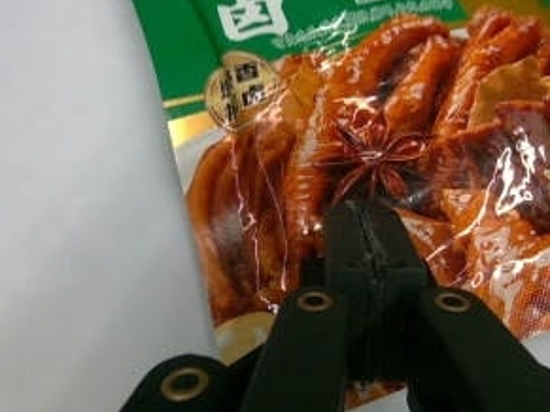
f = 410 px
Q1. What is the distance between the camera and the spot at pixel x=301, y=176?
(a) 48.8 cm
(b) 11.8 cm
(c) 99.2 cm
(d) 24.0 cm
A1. b

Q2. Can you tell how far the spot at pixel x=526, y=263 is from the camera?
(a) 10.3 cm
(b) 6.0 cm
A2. a

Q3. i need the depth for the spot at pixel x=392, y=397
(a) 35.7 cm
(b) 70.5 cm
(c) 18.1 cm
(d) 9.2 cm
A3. d

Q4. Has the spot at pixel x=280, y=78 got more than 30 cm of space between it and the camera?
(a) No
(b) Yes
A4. a

